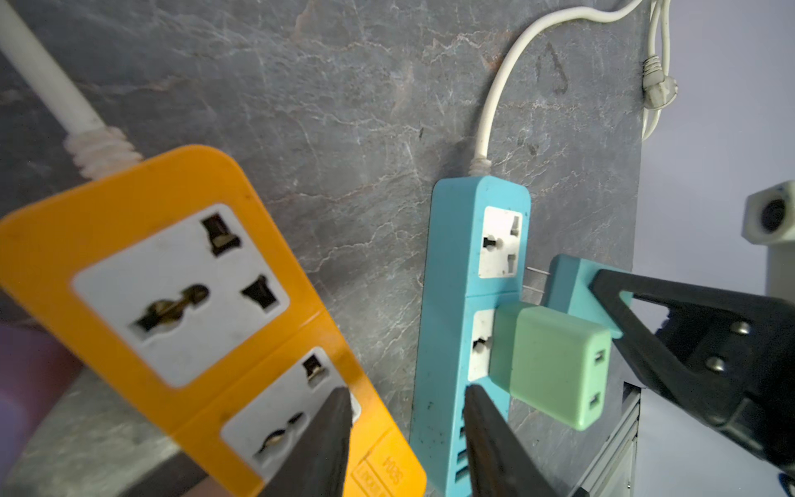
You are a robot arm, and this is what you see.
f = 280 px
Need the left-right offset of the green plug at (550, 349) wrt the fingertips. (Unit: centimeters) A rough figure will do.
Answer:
7 centimeters right.
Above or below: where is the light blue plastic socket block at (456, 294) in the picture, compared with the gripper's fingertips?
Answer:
In the picture, the light blue plastic socket block at (456, 294) is above the gripper's fingertips.
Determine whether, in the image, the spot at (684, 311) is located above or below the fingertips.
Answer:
In the image, the spot at (684, 311) is above the fingertips.
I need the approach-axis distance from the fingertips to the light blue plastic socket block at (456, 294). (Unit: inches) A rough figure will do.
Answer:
Close to 2 inches.
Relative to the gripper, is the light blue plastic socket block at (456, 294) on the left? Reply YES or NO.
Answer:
NO.
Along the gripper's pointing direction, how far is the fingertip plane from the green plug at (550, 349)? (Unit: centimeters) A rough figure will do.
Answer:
That'd be 3 centimeters.
